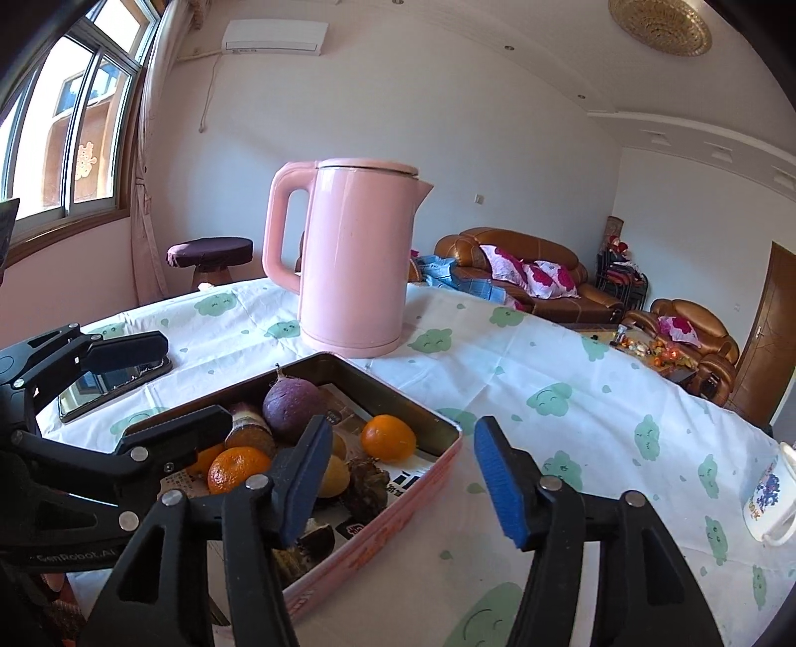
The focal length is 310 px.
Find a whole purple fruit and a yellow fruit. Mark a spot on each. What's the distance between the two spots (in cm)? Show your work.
Whole purple fruit: at (291, 400), depth ≈ 20.1 cm
Yellow fruit: at (388, 439), depth ≈ 21.2 cm
Gap across the image ≈ 7.3 cm
Depth gap = 21.2 - 20.1 = 1.1 cm
Total distance = sqrt(gap across the image^2 + depth gap^2) = sqrt(7.3^2 + 1.1^2) = 7.4 cm
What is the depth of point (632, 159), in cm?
289.0
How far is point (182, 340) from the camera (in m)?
0.319
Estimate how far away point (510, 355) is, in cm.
37.6
